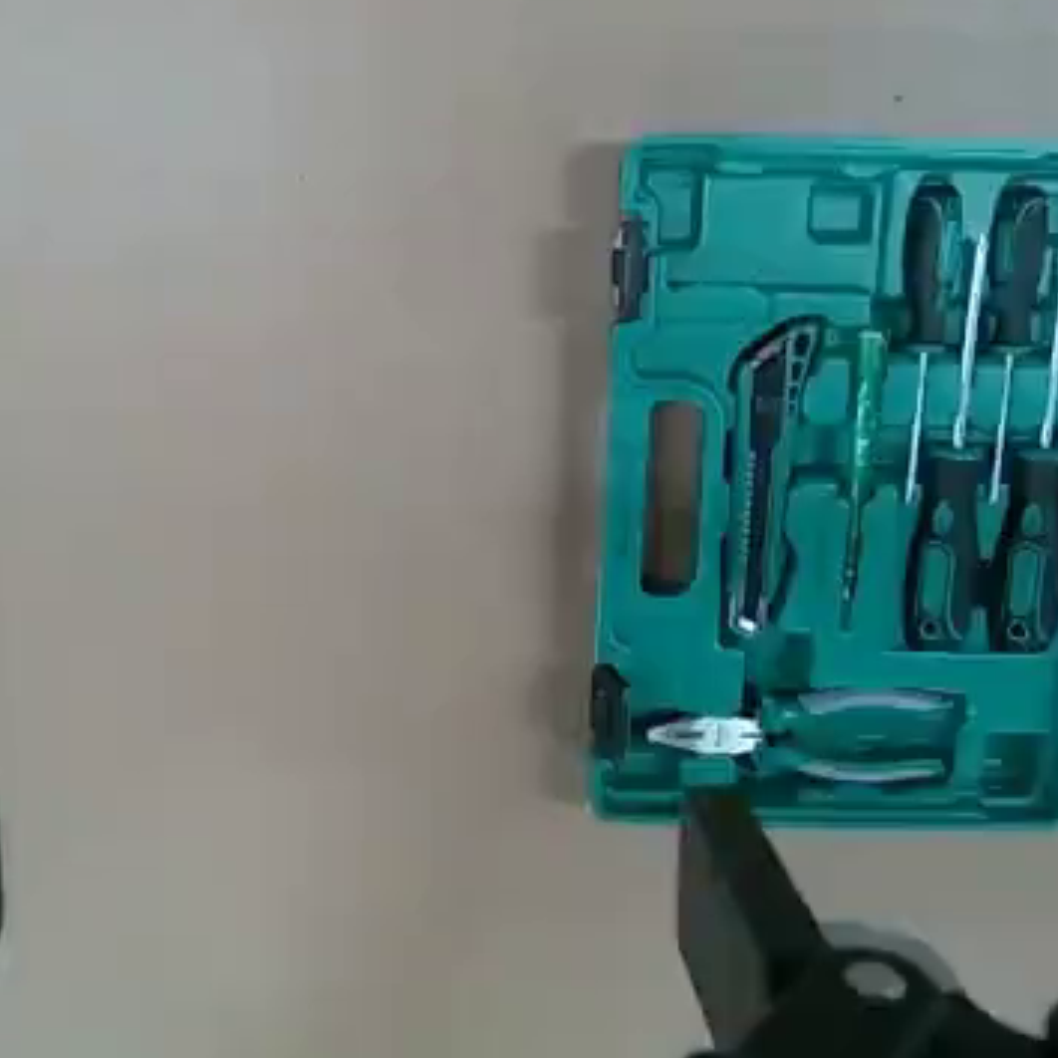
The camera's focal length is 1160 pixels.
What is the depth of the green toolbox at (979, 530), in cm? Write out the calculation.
True size ≈ 35.3 cm
Edges: (972, 827), (989, 146)
Apparent size = √((989 - 972)² + (827 - 146)²) = 681 px
Depth = focal length × true size / apparent size = 1160 × 35.3 / 681 = 60.1 cm
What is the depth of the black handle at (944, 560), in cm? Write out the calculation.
True size ≈ 10.4 cm
Edges: (937, 646), (955, 449)
Apparent size = √((955 - 937)² + (646 - 449)²) = 198 px
Depth = focal length × true size / apparent size = 1160 × 10.4 / 198 = 60.9 cm
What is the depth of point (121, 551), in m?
0.618
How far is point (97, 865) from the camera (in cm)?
65.3
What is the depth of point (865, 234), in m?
0.571
